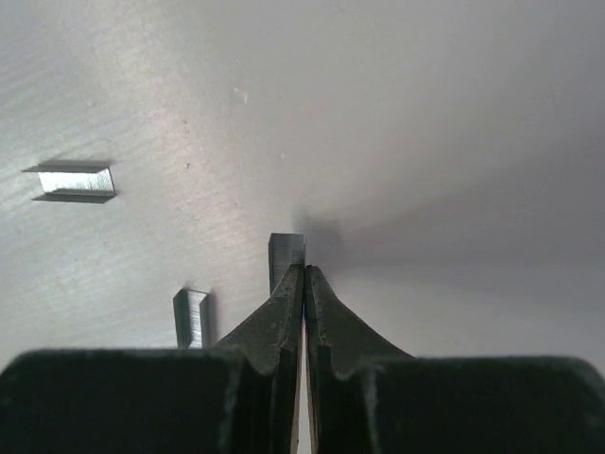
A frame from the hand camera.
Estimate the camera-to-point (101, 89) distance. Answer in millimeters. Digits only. 145
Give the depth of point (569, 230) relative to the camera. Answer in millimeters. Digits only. 128
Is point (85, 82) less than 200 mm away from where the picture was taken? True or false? true
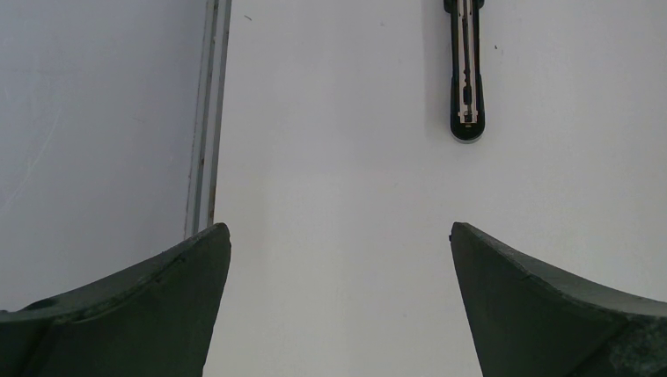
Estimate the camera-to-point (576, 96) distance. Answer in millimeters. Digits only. 310
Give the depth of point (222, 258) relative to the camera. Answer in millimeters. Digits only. 140
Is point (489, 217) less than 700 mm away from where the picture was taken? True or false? true
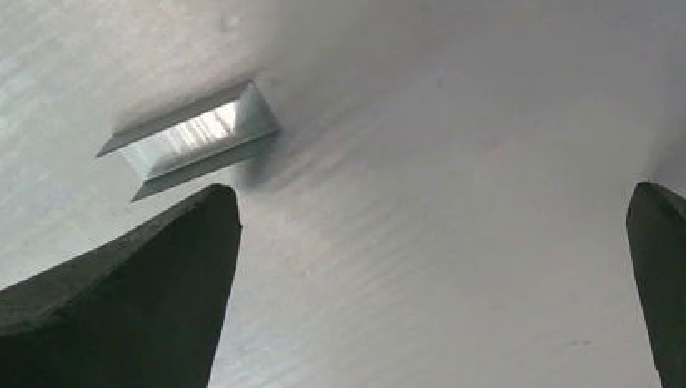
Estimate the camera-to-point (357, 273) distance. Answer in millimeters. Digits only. 172
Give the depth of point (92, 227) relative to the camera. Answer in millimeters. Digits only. 174
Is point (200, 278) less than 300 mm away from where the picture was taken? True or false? true
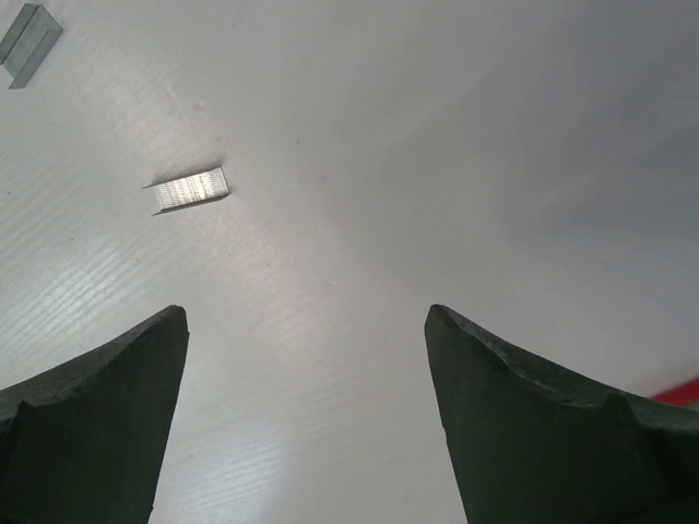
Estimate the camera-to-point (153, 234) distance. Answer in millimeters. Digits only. 206
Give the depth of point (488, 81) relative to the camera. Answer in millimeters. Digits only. 160
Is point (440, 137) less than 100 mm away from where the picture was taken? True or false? false
